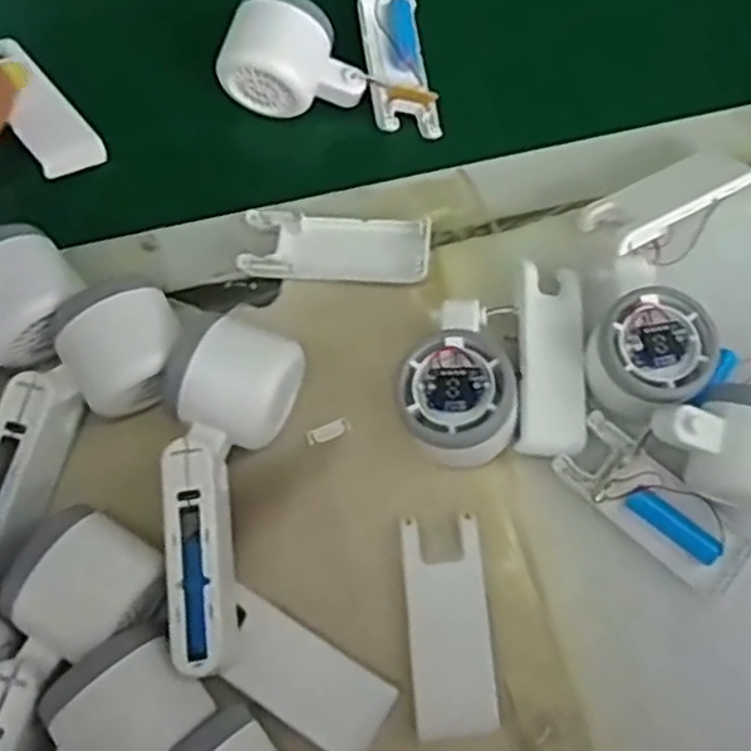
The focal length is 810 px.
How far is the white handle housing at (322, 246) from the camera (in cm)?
46.9
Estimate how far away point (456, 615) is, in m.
0.39
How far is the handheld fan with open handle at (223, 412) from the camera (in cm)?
40.4
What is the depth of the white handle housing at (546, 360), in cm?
44.2
